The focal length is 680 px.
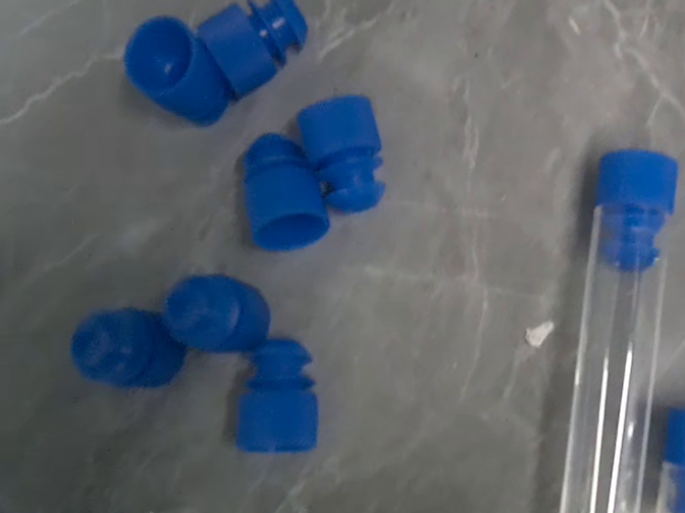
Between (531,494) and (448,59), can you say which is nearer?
(531,494)

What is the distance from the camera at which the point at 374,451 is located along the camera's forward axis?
0.471 feet

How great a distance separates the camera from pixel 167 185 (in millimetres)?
169

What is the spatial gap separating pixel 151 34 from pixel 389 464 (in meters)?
0.094

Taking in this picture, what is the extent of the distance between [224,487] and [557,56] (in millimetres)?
112

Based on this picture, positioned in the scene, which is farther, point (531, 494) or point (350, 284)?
point (350, 284)

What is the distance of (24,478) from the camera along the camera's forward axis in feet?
0.553

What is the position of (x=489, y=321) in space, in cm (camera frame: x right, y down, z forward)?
(3.1, 1.3, 14.0)

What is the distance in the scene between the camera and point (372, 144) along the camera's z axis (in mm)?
143

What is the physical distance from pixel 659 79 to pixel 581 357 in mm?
58

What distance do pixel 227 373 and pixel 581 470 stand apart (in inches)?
3.05

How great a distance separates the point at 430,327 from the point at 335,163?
37mm

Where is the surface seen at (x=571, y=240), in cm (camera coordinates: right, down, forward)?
(4.8, -0.3, 13.7)

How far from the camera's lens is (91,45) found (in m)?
0.181

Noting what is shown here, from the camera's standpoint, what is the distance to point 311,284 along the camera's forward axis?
154 mm

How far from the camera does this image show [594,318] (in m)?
0.132

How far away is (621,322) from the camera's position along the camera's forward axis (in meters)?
0.130

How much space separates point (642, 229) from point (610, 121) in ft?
0.088

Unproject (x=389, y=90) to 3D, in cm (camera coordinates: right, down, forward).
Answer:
(1.2, -3.4, 15.5)

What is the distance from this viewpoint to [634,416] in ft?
0.415
